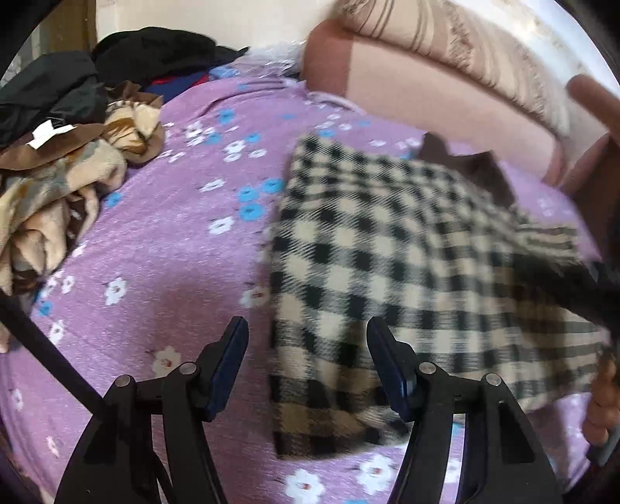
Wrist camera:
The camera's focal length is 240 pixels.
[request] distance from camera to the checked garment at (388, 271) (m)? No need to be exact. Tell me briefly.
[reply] Roughly 0.15 meters from the viewpoint.
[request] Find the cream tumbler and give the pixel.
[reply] This photo doesn't show any cream tumbler.
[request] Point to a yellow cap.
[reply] This image doesn't seem to have a yellow cap in it.
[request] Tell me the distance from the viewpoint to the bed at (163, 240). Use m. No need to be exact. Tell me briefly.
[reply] Close to 0.18 meters.
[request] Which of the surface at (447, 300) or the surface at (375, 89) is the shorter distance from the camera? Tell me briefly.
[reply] The surface at (447, 300) is closest.
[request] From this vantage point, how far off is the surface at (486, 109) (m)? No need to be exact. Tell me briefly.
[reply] Roughly 0.35 meters.
